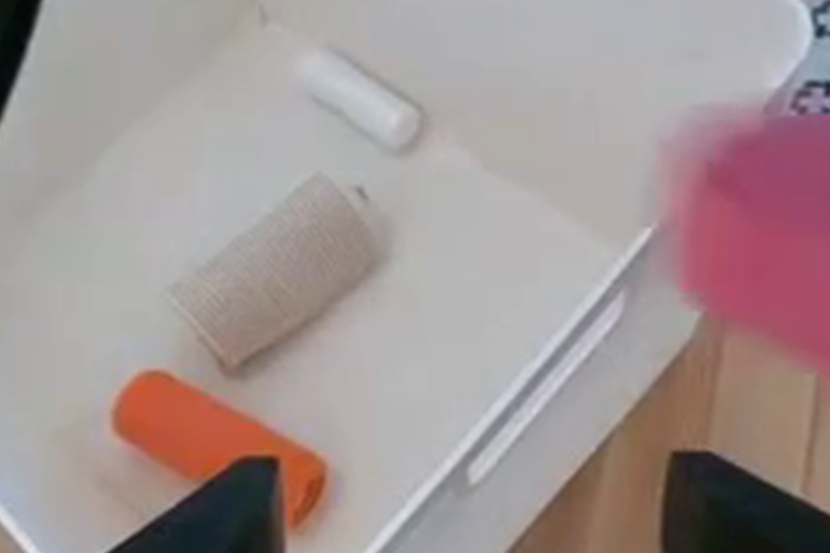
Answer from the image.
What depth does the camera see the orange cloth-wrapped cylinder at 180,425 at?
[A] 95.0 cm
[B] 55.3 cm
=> [B] 55.3 cm
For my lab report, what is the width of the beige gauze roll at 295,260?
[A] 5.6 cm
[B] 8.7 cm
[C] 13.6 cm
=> [A] 5.6 cm
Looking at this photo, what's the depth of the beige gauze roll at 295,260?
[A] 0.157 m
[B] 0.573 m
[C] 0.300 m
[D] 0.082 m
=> [B] 0.573 m
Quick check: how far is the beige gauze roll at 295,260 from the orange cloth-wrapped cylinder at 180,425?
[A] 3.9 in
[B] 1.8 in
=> [A] 3.9 in
